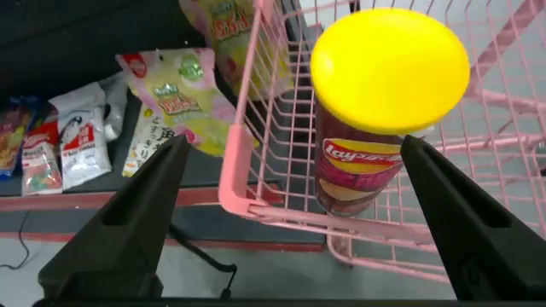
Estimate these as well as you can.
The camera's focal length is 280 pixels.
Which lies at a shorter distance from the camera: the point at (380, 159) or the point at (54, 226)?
Comparing the point at (380, 159) with the point at (54, 226), the nearer to the camera is the point at (380, 159).
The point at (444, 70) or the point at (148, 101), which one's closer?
Checking the point at (148, 101) against the point at (444, 70), the one with less depth is the point at (444, 70).
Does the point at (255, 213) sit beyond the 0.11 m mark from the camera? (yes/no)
yes
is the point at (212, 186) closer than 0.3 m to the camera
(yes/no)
no
